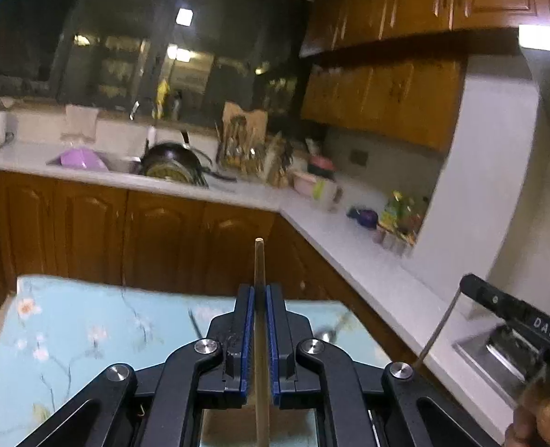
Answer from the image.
<question>How far off is pixel column 239, row 142 from whoever took this picture? In feet, please. Digits only.</question>
<answer>5.2</answer>
<question>Which is farther out, pixel column 380, row 312 or pixel column 120, row 90?</question>
<answer>pixel column 120, row 90</answer>
<question>Order pixel column 320, row 278 and pixel column 48, row 46 by distance to the camera: which is closest?</question>
<answer>pixel column 320, row 278</answer>
<question>Estimate depth: pixel column 343, row 8. In feet, please. Digits only.</question>
<answer>4.2</answer>
<question>Find the real distance, not the image one, between pixel column 394, row 170 and pixel column 343, row 8. In feet, please. Digits only.</question>
<answer>3.2</answer>
<question>What depth does the camera see pixel column 394, row 170 at? In feet, please. Digits only.</question>
<answer>4.8</answer>
<question>In the actual world, pixel column 120, row 90 is how far from pixel column 48, row 46? In feet, please. Digits only.</question>
<answer>2.3</answer>
